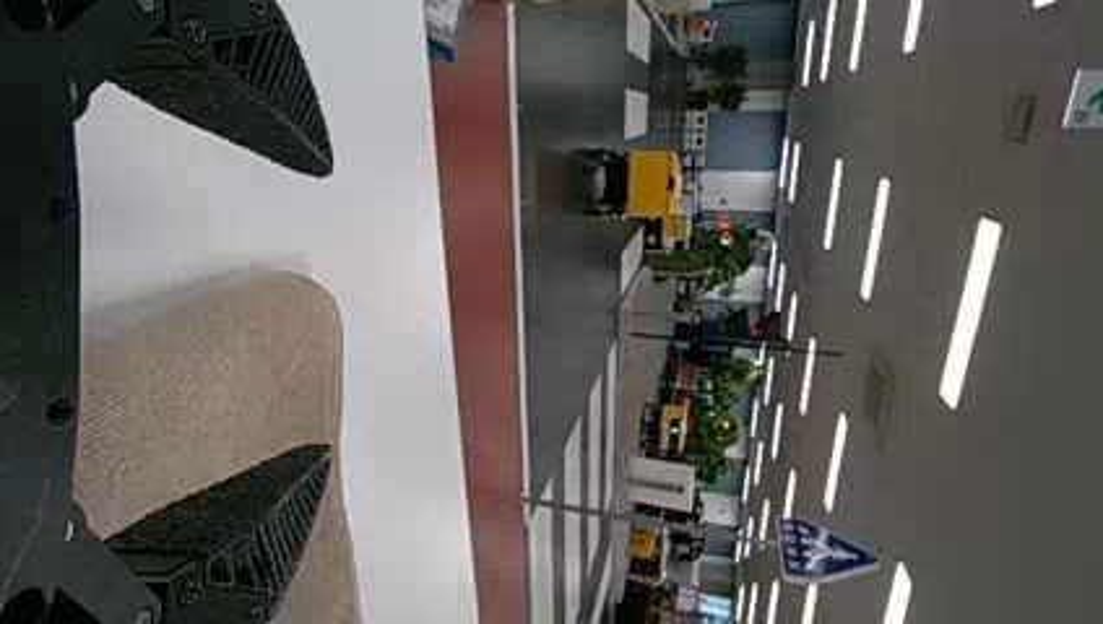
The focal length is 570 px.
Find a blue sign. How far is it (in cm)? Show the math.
Location: (825, 557)
Opposite edges: (779, 551), (870, 551)
Span in pixels = 870 - 779 = 91 px
Physical span: about 47.4 cm
Distance from the camera = focal length * physical span / span in pixels = 570 * 47.4 / 91 = 296.9 cm
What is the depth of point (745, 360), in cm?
1377.0
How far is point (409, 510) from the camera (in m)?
0.51
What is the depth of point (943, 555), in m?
3.70
